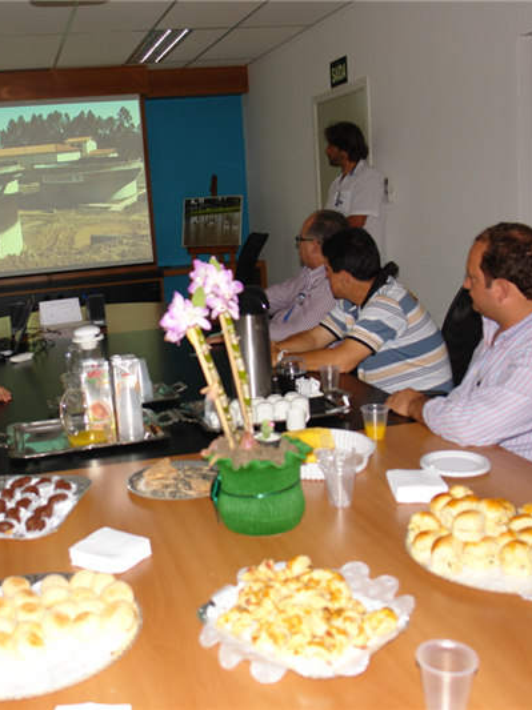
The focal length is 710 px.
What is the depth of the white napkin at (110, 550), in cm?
132.2
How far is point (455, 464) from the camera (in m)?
1.633
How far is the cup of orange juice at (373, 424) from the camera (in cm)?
186.5
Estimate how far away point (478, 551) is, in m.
1.176
